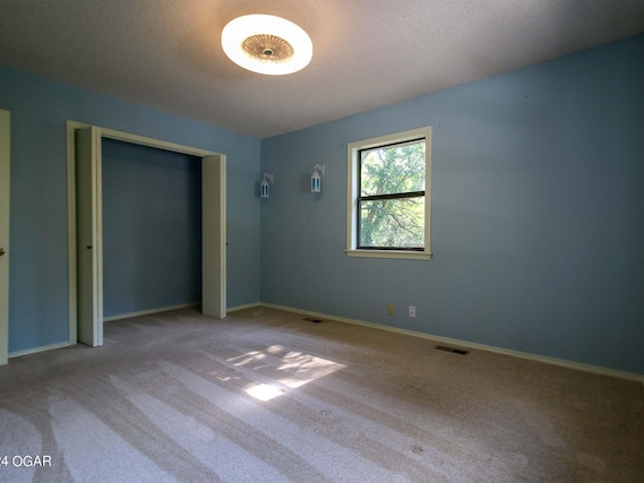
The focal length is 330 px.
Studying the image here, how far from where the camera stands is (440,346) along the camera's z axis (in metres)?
3.14

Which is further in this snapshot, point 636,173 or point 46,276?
point 46,276

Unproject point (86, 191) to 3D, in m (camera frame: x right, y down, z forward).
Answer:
(-2.24, -0.48, 3.21)

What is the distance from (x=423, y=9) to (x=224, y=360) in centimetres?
297

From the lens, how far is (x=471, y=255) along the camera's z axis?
312cm

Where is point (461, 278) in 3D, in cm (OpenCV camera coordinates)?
(135, 36, 318)

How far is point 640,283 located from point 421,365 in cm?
168

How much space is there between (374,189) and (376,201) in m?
0.16

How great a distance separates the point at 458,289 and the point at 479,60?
2.01 m

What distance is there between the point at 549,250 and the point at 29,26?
4.23 m

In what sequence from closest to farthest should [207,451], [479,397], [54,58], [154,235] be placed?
[207,451], [479,397], [54,58], [154,235]

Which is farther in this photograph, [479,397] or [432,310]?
[432,310]

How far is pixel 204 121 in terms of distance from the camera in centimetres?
431

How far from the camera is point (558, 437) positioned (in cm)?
172

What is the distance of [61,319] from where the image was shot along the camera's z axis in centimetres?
323

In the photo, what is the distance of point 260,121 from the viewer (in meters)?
4.25

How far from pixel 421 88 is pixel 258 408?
3.12m

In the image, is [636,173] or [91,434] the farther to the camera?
[636,173]

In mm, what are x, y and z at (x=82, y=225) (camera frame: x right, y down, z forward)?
(-2324, -156, 3274)

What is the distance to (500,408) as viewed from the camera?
6.58 ft

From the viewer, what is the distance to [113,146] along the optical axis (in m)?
4.29

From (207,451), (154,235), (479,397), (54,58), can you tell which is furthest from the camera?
(154,235)

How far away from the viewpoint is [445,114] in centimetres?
326
